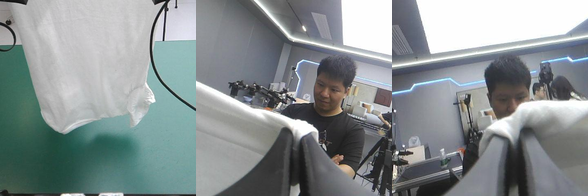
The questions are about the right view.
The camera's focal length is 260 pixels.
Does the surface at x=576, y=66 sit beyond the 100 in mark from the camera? yes
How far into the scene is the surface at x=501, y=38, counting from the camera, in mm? roughly 5074 mm
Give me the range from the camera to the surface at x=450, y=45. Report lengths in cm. roughly 491.9 cm
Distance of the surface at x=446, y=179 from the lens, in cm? roughly 241.9 cm
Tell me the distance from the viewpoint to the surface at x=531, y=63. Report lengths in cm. roughly 570.0 cm
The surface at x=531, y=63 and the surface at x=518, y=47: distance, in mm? roughly 453 mm
